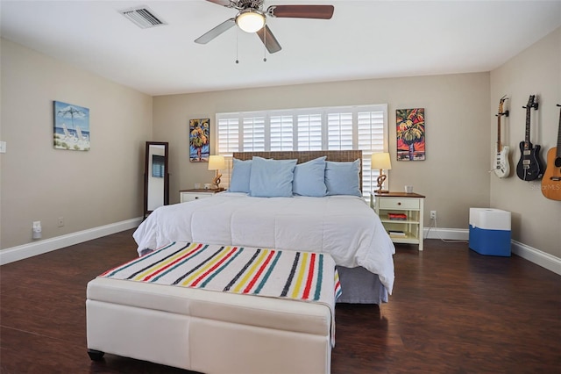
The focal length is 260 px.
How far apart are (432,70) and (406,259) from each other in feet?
8.73

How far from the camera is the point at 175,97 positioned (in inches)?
192

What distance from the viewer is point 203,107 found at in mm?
4738

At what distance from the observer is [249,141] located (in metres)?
4.51

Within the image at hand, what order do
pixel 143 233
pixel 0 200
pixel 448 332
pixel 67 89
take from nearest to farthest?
pixel 448 332 → pixel 143 233 → pixel 0 200 → pixel 67 89

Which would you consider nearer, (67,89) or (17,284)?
(17,284)

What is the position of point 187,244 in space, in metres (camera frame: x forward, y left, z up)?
(2.01, 0.72, -0.44)

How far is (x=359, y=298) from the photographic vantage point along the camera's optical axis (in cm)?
197

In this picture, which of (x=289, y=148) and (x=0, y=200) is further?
(x=289, y=148)

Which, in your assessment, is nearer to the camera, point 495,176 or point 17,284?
point 17,284

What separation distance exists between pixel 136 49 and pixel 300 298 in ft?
11.0

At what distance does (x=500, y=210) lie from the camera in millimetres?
3367

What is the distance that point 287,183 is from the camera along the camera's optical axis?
325cm

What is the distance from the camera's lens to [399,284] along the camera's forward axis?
2.36 metres

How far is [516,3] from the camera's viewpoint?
87.9 inches

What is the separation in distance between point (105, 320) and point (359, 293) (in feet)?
5.33

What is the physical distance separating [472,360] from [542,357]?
387 millimetres

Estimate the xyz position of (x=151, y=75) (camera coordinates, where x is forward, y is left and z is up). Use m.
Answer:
(3.90, 1.93, 1.67)

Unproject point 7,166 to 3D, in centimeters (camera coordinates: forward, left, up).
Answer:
(289, 302, 23)

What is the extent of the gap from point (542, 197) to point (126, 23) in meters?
4.65

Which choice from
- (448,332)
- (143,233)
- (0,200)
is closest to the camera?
(448,332)

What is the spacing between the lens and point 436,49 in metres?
3.07

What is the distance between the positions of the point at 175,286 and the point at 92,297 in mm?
448
